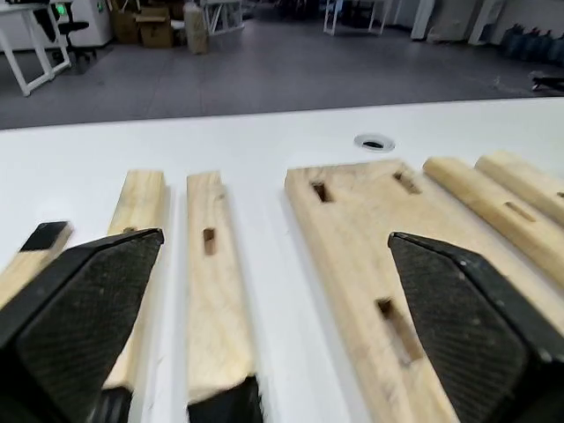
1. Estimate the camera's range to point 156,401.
approx. 0.148 meters
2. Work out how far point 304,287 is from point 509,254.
approx. 0.194 meters
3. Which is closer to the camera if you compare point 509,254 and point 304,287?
point 304,287
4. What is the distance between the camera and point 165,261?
approx. 0.226 meters
